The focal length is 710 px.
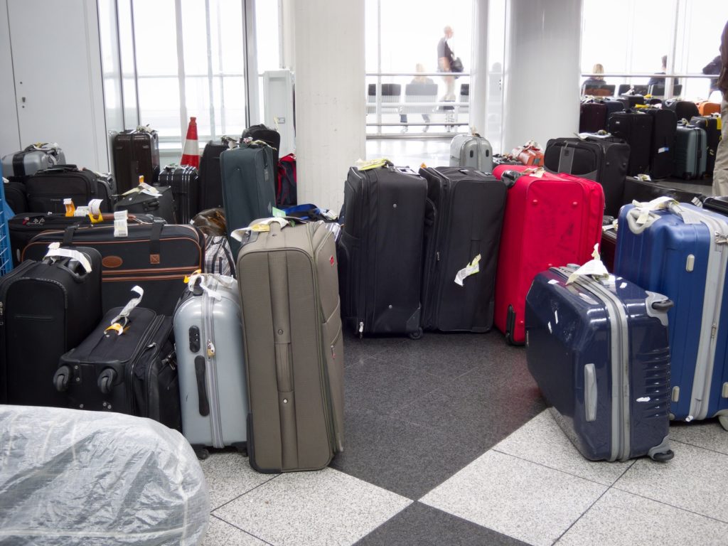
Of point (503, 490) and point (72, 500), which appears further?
point (503, 490)

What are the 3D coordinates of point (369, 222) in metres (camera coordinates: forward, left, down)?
(3.46, -0.03, -0.24)

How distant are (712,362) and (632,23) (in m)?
13.0

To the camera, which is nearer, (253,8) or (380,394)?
(380,394)

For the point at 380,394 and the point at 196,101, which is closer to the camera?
the point at 380,394

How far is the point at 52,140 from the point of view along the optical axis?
23.6 feet

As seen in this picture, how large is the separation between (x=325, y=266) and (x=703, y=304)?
1.34 meters

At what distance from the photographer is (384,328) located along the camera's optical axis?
11.8 ft

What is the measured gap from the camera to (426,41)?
1523cm

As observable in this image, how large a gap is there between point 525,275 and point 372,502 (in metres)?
1.59

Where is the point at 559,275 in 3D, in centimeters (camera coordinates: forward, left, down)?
(274, -75, 1)

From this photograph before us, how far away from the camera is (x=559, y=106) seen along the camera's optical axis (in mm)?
6484

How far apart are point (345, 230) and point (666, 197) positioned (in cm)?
158

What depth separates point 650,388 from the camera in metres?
2.35

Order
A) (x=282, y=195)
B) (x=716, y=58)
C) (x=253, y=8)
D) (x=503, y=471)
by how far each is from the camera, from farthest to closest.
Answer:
(x=716, y=58)
(x=253, y=8)
(x=282, y=195)
(x=503, y=471)

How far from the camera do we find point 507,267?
11.7 feet

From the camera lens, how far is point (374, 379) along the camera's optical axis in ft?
10.3

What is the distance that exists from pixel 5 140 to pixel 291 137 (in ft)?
10.7

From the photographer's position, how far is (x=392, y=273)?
11.6ft

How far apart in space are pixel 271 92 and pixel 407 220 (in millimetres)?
5593

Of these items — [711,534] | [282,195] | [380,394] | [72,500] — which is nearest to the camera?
[72,500]

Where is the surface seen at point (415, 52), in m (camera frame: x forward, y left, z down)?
(15.16, -1.10, -4.70)

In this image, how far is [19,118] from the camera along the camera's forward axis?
7.10m
